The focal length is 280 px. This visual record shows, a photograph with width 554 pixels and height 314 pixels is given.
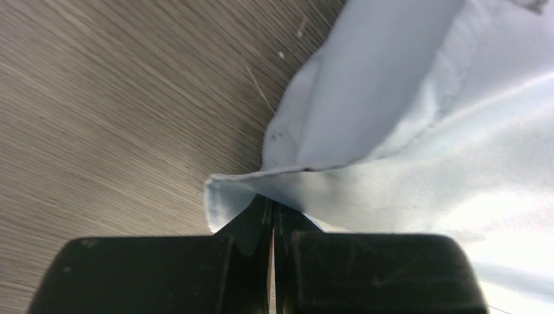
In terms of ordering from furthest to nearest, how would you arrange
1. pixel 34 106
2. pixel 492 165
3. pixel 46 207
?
pixel 492 165 → pixel 46 207 → pixel 34 106

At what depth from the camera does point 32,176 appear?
0.140 m

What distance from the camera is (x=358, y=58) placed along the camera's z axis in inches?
5.67

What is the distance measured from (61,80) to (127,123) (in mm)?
32

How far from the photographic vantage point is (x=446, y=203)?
7.31 inches

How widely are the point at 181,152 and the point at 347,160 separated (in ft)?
0.298

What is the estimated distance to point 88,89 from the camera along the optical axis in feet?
0.431

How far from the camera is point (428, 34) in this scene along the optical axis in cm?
15.1

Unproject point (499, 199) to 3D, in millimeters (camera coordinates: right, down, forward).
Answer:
(155, 29, 195)

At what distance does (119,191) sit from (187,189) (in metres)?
0.036

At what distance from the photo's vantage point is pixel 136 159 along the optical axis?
0.497 ft

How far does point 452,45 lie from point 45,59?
201 mm

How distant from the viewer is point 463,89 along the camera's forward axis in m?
0.159

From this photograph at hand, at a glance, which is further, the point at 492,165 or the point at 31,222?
the point at 492,165

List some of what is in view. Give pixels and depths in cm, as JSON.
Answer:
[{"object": "cloth", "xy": [424, 163], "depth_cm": 17.2}]

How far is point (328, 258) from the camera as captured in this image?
0.108 ft

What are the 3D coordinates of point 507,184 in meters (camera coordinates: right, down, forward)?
(0.159, 0.018, 0.191)

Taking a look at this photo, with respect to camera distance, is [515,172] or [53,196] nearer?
[53,196]
